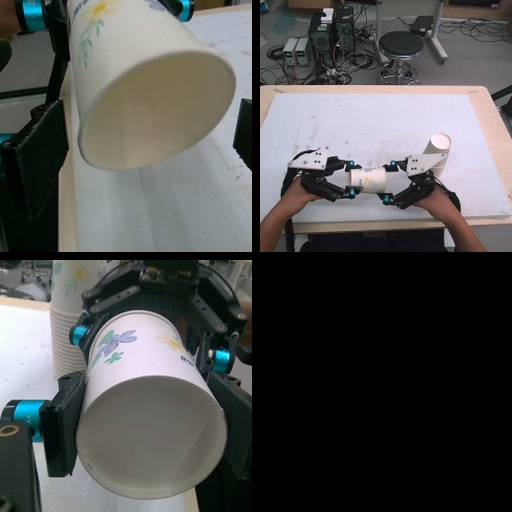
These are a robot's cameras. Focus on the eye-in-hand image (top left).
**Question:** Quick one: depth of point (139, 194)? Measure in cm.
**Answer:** 19.6cm

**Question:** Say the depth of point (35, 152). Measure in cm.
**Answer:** 8.0cm

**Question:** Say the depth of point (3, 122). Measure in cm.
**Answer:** 134.2cm

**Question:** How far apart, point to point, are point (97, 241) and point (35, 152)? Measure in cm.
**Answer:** 12.1cm

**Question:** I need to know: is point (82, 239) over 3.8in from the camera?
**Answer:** yes

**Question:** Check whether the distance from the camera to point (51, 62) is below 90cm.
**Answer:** no

